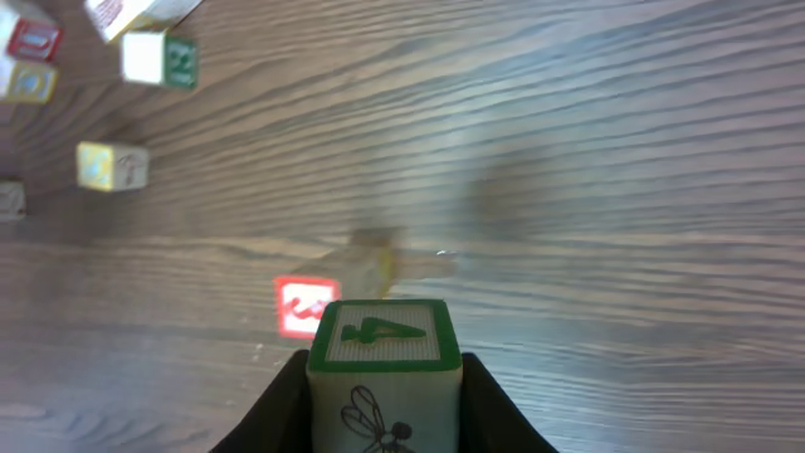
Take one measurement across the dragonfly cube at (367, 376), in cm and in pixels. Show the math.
True size ≈ 2.8 cm
Edge pixels: (307, 376), (460, 376)
Apparent size = 460 - 307 = 153 px
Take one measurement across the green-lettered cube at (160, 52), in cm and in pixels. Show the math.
True size ≈ 3.2 cm
Edge pixels: (156, 84), (163, 31)
Apparent size = √((163 - 156)² + (84 - 31)²) = 53 px
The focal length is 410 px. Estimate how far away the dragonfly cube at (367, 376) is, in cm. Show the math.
Distance from the camera = focal length × true size / apparent size = 410 × 2.8 / 153 = 7.5 cm
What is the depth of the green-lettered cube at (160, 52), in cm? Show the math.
Distance from the camera = focal length × true size / apparent size = 410 × 3.2 / 53 = 24.8 cm
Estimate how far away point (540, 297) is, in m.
0.248
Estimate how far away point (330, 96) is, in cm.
26.1
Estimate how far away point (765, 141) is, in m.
0.206
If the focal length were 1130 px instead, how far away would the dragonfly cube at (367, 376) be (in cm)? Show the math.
Distance from the camera = focal length × true size / apparent size = 1130 × 2.8 / 153 = 20.7 cm
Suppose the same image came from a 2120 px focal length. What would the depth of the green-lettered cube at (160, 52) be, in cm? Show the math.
Distance from the camera = focal length × true size / apparent size = 2120 × 3.2 / 53 = 128.0 cm
